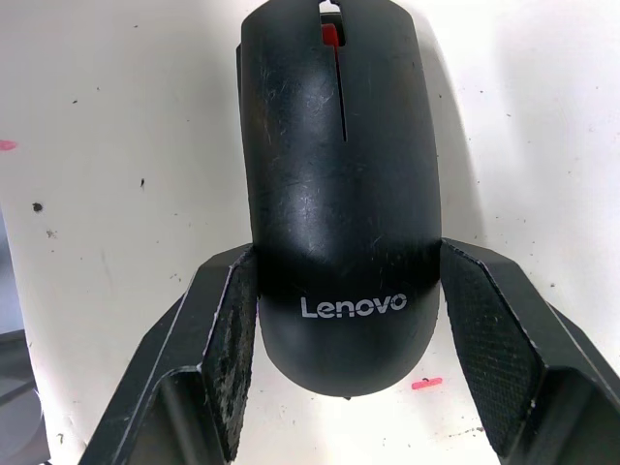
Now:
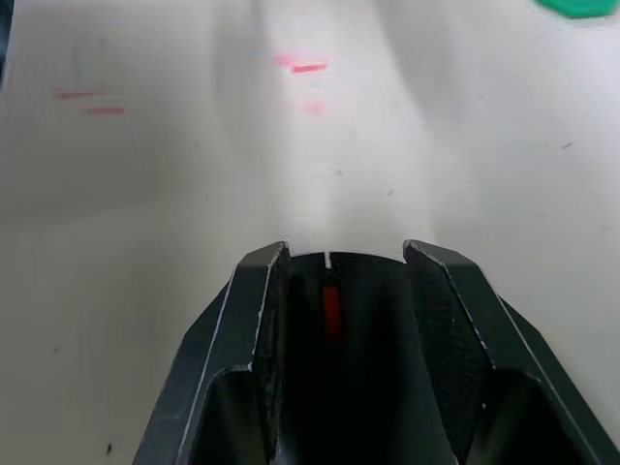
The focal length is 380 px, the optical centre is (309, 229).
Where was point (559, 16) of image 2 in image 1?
out of view
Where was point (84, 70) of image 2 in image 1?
out of view
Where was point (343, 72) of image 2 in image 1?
out of view
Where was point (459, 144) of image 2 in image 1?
out of view
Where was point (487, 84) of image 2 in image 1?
out of view
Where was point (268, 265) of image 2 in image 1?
on the gripper
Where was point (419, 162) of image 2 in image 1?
out of view
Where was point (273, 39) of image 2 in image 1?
out of view
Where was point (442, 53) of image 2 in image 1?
out of view
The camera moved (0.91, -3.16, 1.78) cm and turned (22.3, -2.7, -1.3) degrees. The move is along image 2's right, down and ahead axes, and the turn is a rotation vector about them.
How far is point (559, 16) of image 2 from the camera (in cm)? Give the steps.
In image 1: out of view, so can't triangulate
Depth by eye ≈ 17.2 cm
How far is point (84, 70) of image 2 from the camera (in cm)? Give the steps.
In image 1: out of view, so can't triangulate
Depth by eye ≈ 15.8 cm
